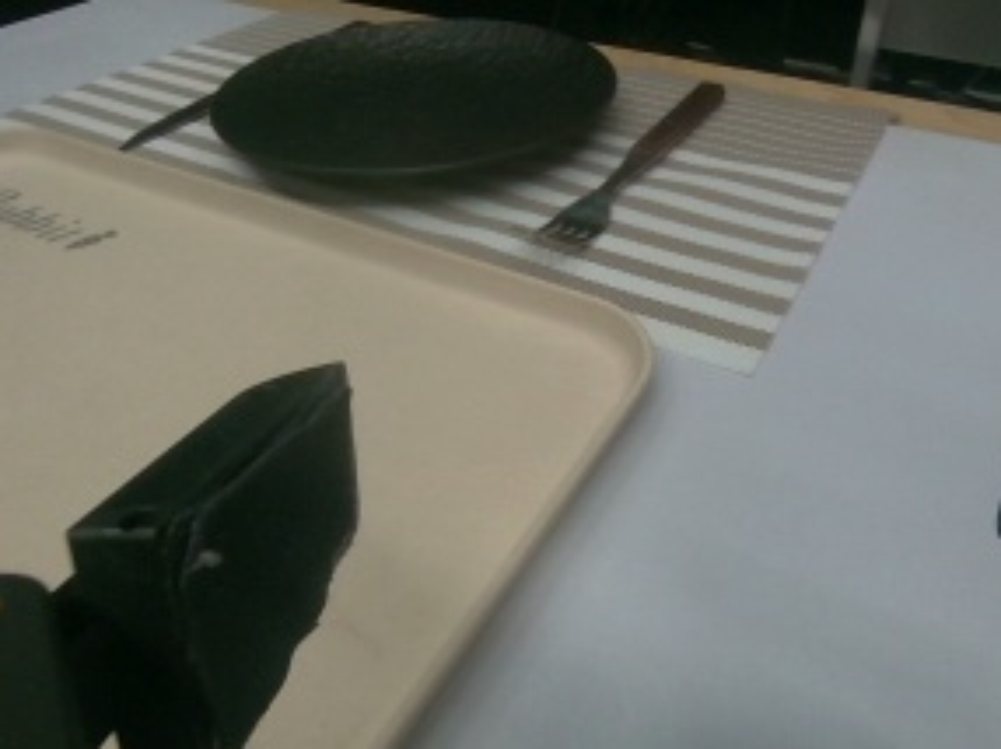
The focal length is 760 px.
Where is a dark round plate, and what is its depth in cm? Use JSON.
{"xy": [446, 92], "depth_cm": 42.7}
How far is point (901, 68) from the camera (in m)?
1.930
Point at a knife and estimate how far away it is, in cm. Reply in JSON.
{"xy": [162, 127], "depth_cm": 41.2}
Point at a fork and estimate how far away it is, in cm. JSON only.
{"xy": [582, 218], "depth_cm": 33.4}
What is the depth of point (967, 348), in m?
0.270
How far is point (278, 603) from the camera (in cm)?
7.3
